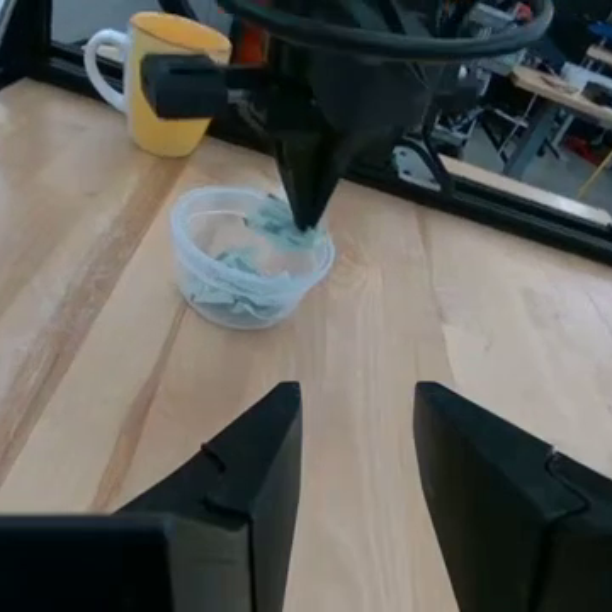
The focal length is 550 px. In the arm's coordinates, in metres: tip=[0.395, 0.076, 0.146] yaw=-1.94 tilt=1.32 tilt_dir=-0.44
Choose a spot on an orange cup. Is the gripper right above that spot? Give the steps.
Orange cup: at (167, 133)
Going straight down, the gripper lands: below the picture
Gap right in the picture ~ -0.106 m
Gap up in the picture ~ 0.408 m
Picture right, in the arm's axes = (cos(yaw), sin(yaw)) = (cos(-1.94), sin(-1.94)) = (-0.361, -0.933)
Picture up, in the arm's axes = (-sin(yaw), cos(yaw)) = (0.933, -0.361)
Move = gap right * picture right + gap up * picture up = -0.106 * (-0.361, -0.933) + 0.408 * (0.933, -0.361) = (0.419, -0.048) m
Target = tip + move = (0.395, 0.076) + (0.419, -0.048) = (0.814, 0.028) m
Length of the move = sqrt(0.419**2 + (-0.048)**2) = 0.422 m
Lined up (within 0.02 m)? 0.422 >= 0.02, so no
